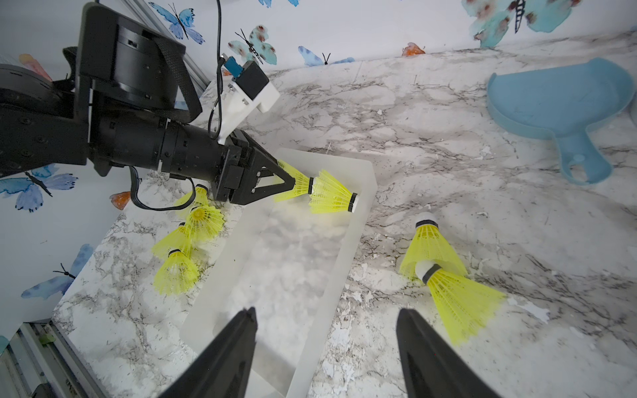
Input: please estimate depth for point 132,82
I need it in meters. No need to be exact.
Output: 0.18 m.
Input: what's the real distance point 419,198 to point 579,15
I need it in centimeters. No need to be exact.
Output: 34 cm.
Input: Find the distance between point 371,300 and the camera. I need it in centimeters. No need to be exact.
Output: 27 cm.
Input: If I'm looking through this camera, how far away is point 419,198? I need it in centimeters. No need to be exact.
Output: 31 cm.
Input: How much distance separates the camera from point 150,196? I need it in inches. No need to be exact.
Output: 21 in.
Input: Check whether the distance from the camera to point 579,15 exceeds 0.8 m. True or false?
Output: False.
